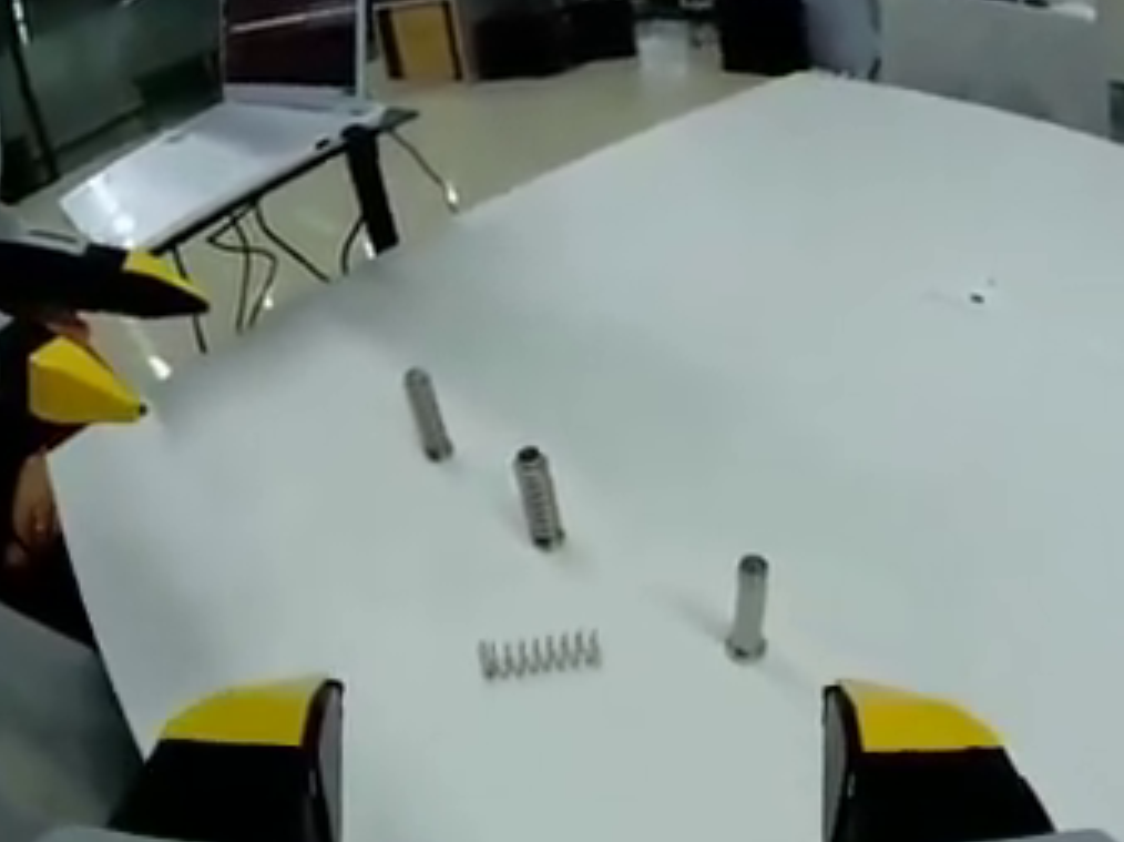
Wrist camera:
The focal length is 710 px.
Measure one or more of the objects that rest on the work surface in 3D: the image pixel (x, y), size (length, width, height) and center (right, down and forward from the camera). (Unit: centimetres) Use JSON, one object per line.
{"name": "metal spring", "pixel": [533, 477], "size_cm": [1.6, 0.8, 5.4], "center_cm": [-1.0, 4.1, 32.8]}

